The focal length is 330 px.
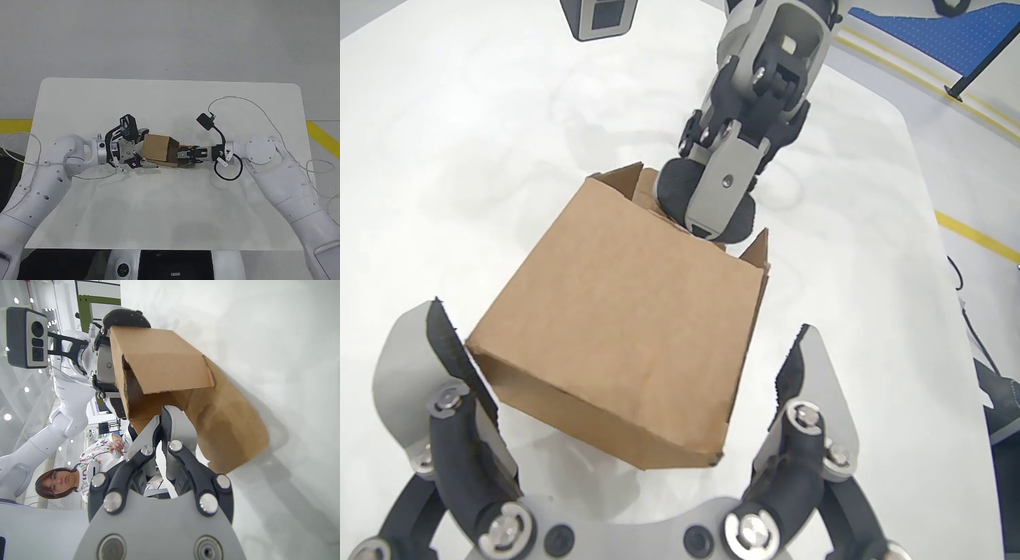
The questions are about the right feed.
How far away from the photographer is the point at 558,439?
0.463 ft

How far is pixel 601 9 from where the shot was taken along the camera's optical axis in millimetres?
169

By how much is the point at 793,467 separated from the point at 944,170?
7.853 ft

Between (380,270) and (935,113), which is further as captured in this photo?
(935,113)

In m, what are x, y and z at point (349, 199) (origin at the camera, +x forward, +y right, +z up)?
(0.161, -0.190, 0.049)

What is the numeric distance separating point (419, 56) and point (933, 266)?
50.0cm

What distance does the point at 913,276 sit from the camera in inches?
12.83

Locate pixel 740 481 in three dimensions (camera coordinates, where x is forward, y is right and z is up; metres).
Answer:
(0.164, 0.032, -0.105)

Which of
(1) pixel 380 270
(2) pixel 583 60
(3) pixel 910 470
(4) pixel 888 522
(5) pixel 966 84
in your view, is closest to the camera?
(1) pixel 380 270

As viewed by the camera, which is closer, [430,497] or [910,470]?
[430,497]

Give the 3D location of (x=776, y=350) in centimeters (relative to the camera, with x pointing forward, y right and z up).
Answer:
(22.0, 6.4, -4.6)

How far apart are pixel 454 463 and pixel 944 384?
0.329 metres

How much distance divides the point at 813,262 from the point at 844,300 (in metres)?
0.038

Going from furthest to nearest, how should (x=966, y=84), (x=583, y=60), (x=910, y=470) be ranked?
(x=966, y=84)
(x=583, y=60)
(x=910, y=470)

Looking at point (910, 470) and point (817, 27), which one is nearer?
point (817, 27)

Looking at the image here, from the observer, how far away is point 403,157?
188 millimetres

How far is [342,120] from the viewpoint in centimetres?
18.6

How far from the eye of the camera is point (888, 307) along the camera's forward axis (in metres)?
0.287

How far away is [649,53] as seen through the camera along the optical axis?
35.8 cm

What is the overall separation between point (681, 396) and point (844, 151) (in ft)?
1.322

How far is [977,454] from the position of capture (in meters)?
0.240

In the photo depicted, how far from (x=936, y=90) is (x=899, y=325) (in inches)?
127.50
